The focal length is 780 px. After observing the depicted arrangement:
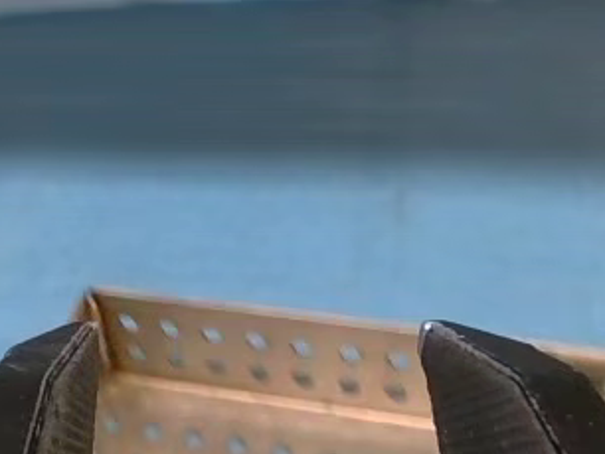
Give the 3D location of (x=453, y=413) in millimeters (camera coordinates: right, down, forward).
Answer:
(18, 23, 98)

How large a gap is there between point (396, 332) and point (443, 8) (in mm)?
312

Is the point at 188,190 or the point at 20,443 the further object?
the point at 188,190

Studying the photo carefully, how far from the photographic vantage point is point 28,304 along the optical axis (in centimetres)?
29.2

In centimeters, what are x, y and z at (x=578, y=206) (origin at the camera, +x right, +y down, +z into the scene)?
(10.6, -0.8, 32.7)

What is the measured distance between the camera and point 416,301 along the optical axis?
0.937ft

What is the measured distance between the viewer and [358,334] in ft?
0.785

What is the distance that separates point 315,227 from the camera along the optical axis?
0.323 meters

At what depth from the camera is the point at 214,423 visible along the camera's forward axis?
0.242 meters

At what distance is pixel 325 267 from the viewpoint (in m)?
0.302

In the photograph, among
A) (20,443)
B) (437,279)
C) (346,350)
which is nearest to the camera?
(20,443)

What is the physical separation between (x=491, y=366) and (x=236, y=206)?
10.16 inches

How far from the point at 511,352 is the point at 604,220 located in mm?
247

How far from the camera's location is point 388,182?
1.141 feet

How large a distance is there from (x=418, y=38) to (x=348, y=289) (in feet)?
0.728

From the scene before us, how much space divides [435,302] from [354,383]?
55mm

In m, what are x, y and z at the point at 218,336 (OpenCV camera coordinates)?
(-0.027, 0.035, 0.247)

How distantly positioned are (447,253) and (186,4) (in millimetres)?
311

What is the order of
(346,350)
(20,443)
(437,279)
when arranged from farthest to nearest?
(437,279)
(346,350)
(20,443)

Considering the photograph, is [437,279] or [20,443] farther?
[437,279]

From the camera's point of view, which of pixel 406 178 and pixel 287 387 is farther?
pixel 406 178

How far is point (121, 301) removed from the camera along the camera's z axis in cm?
24.2

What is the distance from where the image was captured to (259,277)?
29.9 cm
